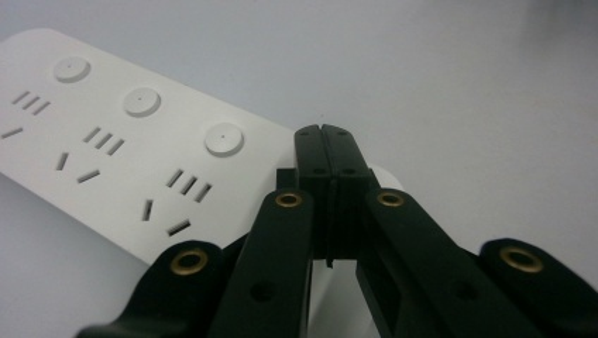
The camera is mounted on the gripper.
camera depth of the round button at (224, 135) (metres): 0.118
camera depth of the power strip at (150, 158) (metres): 0.115
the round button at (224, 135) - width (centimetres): 1.4
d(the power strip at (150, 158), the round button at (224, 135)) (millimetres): 29
